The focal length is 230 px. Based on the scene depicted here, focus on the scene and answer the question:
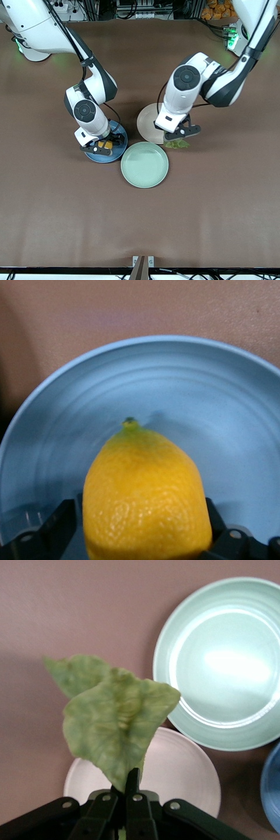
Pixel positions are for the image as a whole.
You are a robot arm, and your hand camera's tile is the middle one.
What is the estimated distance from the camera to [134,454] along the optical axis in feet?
0.315

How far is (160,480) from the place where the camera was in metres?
0.088

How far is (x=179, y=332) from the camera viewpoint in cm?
13.0

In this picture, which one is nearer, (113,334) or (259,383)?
(259,383)

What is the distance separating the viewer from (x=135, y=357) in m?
0.115

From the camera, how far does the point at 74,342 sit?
13.8cm

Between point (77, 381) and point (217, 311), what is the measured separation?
8.7cm

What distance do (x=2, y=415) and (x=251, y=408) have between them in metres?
0.152

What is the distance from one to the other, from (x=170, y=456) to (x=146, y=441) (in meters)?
0.013

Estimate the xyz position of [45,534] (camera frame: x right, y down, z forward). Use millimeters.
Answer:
(-48, 58, 116)

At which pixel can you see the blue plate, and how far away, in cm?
(245, 426), 12.2 cm

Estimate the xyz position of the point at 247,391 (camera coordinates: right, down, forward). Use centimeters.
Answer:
(5.6, -1.5, 11.5)

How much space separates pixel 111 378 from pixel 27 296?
7.3cm

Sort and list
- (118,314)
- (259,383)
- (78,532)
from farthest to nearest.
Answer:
(78,532)
(118,314)
(259,383)

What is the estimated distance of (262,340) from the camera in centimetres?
12.5

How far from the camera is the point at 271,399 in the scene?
11.3cm

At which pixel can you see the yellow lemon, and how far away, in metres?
(146, 499), 0.086 metres

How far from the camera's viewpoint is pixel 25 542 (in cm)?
10.5

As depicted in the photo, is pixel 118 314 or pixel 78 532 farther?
pixel 78 532
